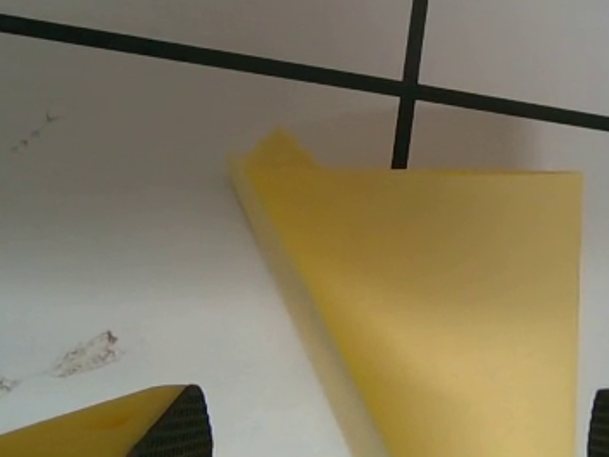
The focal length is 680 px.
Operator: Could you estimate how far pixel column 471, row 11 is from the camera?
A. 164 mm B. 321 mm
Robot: A.
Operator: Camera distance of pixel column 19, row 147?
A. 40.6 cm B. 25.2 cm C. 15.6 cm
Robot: C.
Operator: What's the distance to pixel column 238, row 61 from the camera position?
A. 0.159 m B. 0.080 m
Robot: A.
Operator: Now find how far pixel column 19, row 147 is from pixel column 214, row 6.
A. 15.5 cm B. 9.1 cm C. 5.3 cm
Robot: C.
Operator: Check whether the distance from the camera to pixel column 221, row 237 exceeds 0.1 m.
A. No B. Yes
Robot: B.
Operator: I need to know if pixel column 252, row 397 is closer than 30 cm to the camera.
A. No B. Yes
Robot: B.
